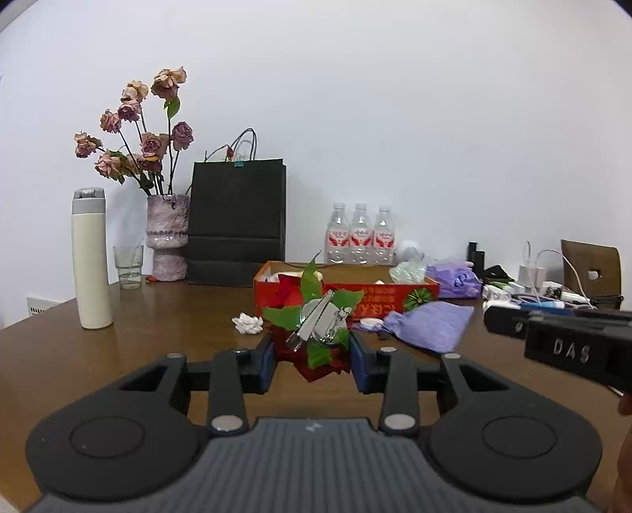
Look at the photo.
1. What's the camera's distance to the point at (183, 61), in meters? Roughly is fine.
0.74 m
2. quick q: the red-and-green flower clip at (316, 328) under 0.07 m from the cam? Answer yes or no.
no
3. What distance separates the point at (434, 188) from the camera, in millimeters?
808 mm
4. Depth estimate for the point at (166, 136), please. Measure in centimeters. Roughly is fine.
61 cm
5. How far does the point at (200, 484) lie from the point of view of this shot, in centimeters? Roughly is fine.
4 cm
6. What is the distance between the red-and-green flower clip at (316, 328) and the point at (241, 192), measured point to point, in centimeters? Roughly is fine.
64 cm
